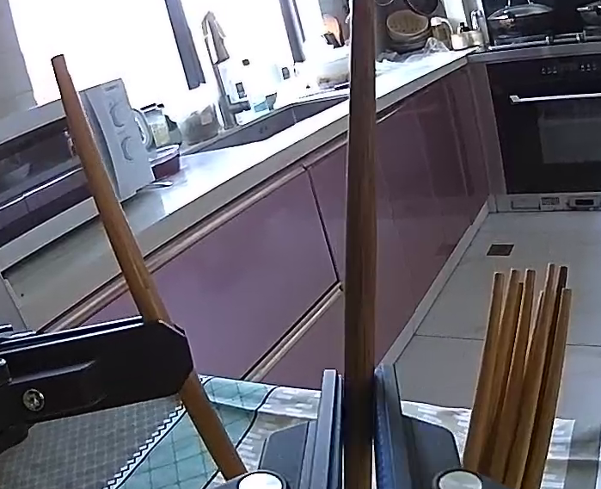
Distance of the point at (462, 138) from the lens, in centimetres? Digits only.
218.7
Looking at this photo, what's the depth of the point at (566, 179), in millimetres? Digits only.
2216
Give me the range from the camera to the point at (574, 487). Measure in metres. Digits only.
0.289
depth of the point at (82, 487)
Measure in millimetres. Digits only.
429
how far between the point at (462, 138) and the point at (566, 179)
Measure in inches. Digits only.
21.7
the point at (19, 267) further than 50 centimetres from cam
yes
